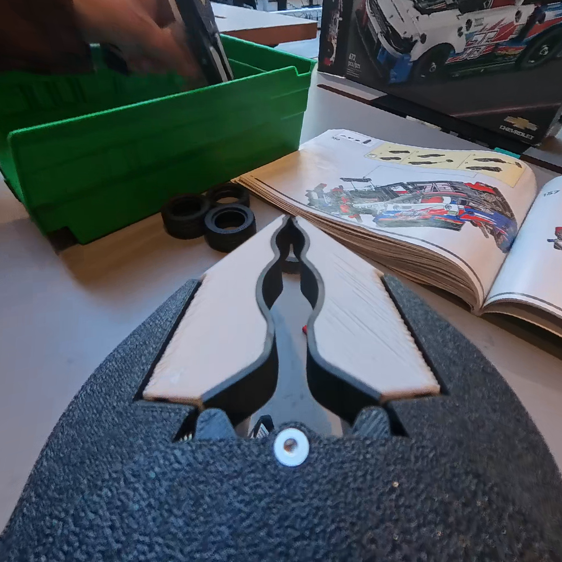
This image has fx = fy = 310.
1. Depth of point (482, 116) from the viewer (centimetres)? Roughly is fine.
~43 cm
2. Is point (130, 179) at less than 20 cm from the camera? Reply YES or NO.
NO
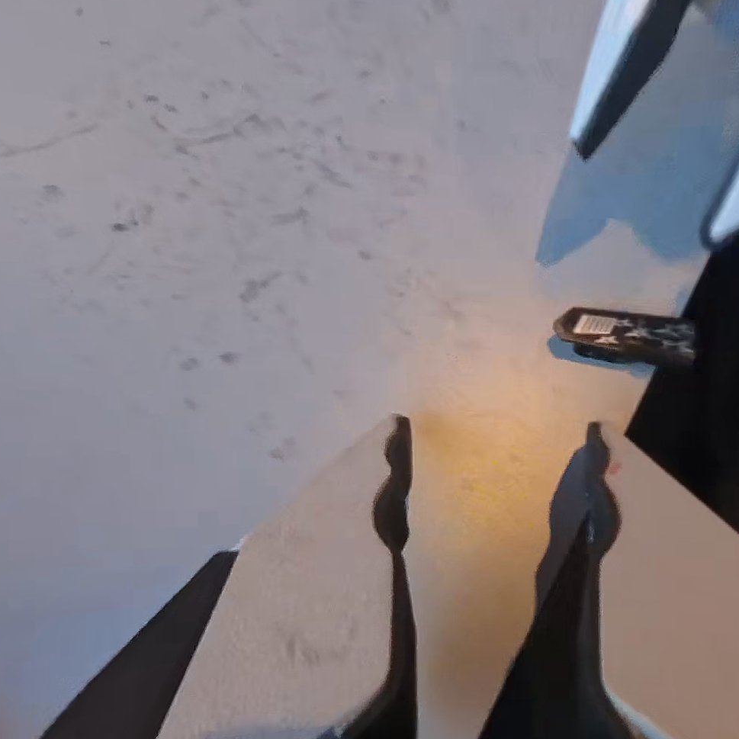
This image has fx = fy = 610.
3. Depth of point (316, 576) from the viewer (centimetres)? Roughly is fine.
~9 cm
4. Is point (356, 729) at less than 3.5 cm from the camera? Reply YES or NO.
NO
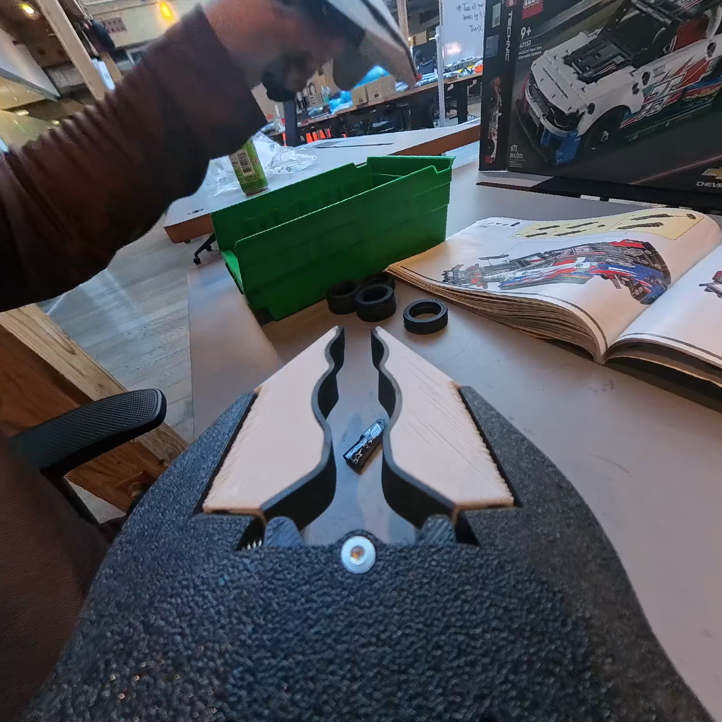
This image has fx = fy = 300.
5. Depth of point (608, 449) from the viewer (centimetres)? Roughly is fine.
~17 cm
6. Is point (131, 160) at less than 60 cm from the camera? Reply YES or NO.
YES
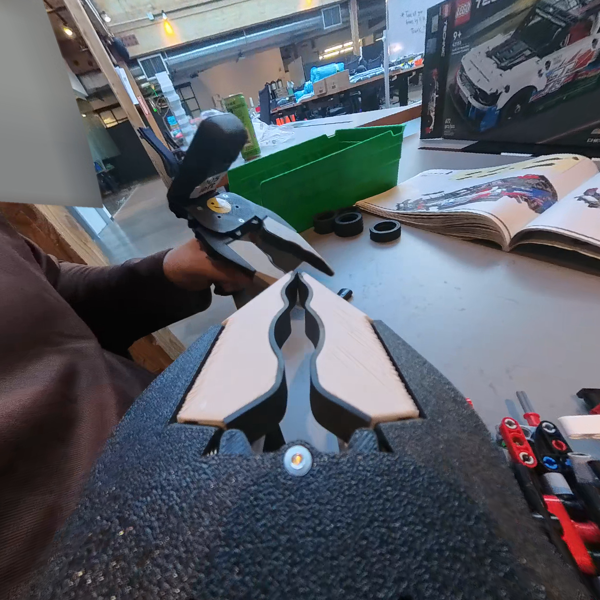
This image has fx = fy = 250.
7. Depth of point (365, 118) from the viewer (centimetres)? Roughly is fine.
~85 cm
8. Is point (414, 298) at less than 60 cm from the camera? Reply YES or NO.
YES
